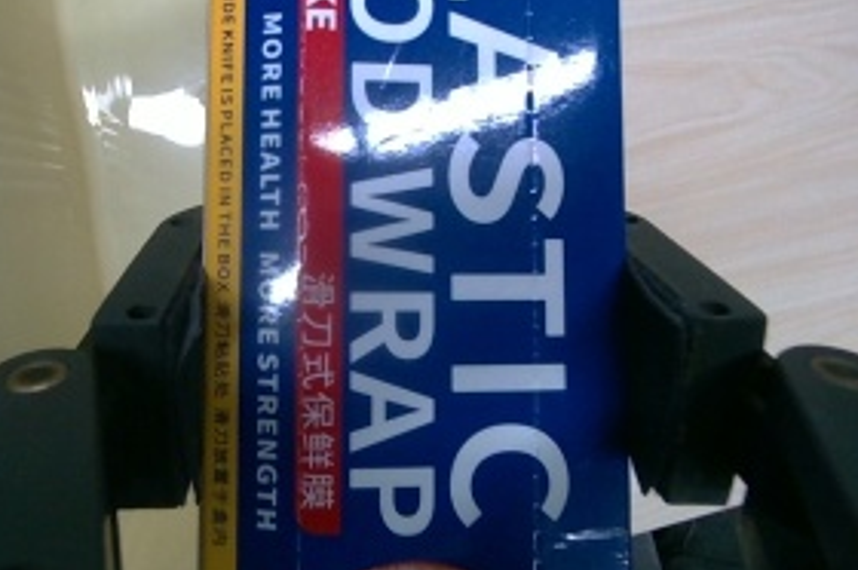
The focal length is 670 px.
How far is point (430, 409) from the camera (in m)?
0.082
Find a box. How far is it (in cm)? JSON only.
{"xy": [412, 243], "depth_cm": 8.4}
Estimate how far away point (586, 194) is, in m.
0.087
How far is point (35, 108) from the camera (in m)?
0.295
